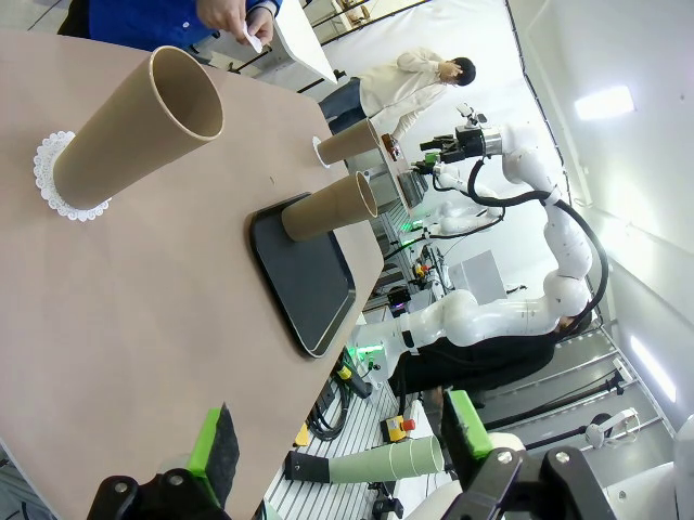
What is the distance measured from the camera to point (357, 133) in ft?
3.20

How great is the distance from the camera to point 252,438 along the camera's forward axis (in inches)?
17.17

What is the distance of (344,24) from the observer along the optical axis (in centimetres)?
337.6

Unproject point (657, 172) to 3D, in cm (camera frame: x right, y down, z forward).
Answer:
(226.4, -67.6, 210.5)

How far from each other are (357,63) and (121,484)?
10.915 feet

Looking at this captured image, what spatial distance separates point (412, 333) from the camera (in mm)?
1139

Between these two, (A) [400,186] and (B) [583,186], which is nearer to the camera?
(A) [400,186]

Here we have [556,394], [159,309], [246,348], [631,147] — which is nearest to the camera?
[159,309]

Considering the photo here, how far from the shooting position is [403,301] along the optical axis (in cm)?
273.5

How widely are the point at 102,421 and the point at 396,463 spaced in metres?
0.64

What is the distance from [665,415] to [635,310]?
3.677ft

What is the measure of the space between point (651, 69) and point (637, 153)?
78.6 cm

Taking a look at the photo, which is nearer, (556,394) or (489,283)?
(489,283)

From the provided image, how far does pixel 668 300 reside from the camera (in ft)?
7.79

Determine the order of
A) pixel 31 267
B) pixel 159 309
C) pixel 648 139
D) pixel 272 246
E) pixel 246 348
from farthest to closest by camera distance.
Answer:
pixel 648 139
pixel 272 246
pixel 246 348
pixel 159 309
pixel 31 267

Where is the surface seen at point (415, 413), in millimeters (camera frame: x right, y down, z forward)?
(273, 533, 1353)

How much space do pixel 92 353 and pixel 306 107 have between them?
95.8 cm

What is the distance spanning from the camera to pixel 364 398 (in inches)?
42.19

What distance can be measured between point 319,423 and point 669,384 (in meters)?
3.27

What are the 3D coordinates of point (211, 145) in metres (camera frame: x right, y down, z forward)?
(-0.198, -0.186, 0.562)

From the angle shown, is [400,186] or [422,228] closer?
[400,186]

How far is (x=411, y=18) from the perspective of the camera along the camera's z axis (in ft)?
8.75

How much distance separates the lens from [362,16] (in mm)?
3941
